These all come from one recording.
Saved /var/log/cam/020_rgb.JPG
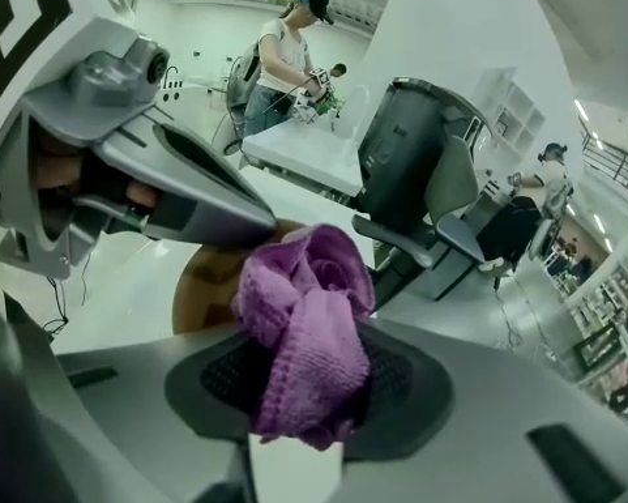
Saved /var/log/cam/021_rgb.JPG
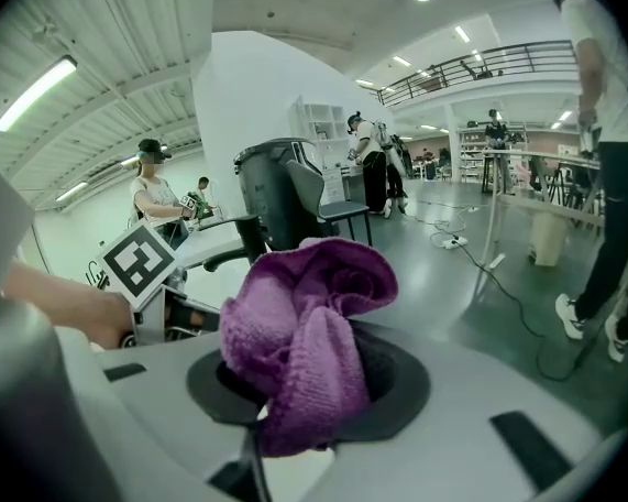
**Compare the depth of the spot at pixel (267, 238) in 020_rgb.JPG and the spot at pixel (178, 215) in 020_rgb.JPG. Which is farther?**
the spot at pixel (267, 238) in 020_rgb.JPG

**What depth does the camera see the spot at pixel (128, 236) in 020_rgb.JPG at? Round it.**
about 25 centimetres

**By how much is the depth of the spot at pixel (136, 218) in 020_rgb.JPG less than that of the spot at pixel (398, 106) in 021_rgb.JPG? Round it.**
322 centimetres

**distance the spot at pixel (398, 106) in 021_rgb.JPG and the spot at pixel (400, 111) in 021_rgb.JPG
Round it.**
about 14 centimetres

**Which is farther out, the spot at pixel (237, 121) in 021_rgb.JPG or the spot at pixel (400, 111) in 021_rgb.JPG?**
the spot at pixel (400, 111) in 021_rgb.JPG

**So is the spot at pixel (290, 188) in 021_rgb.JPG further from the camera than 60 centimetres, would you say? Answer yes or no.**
yes

